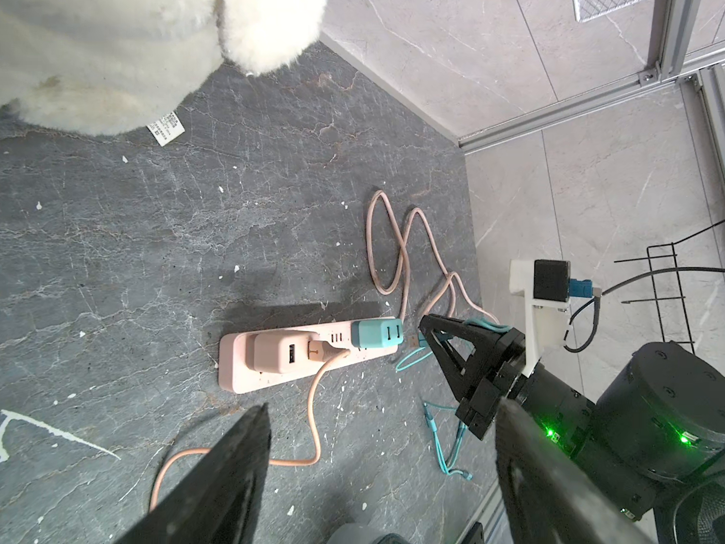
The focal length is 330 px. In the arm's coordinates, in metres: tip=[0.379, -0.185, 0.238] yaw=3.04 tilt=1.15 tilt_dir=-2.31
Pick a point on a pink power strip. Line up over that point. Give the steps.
Pink power strip: pixel (239, 380)
Where the gripper would land: (123, 393)
Error right in the picture: about 0.067 m
Error up in the picture: about 0.008 m
Picture right, in the arm's axes = (cos(yaw), sin(yaw)) = (cos(3.04), sin(3.04)) = (-0.995, 0.101)
Picture up, in the arm's axes = (-sin(yaw), cos(yaw)) = (-0.101, -0.995)
Move = error right * picture right + error up * picture up = 0.067 * (-0.995, 0.101) + 0.008 * (-0.101, -0.995) = (-0.067, -0.001) m
New position = tip + move = (0.379, -0.185) + (-0.067, -0.001) = (0.312, -0.186) m
Distance to move = sqrt((-0.067)^2 + (-0.001)^2) = 0.067 m
Lined up before the move (within 0.02 m)? 0.067 >= 0.02, so no
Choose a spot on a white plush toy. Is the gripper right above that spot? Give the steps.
White plush toy: pixel (145, 36)
Where the gripper would land: (123, 393)
Error right in the picture: about -0.066 m (measured in the arm's xy plane; from this camera angle, the point appears right of the landing spot)
Error up in the picture: about 0.135 m
Picture right, in the arm's axes = (cos(yaw), sin(yaw)) = (cos(3.04), sin(3.04)) = (-0.995, 0.101)
Picture up, in the arm's axes = (-sin(yaw), cos(yaw)) = (-0.101, -0.995)
Move = error right * picture right + error up * picture up = -0.066 * (-0.995, 0.101) + 0.135 * (-0.101, -0.995) = (0.052, -0.141) m
New position = tip + move = (0.379, -0.185) + (0.052, -0.141) = (0.431, -0.326) m
Distance to move = sqrt(0.052^2 + (-0.141)^2) = 0.150 m
Lined up (within 0.02 m)? 0.150 >= 0.02, so no
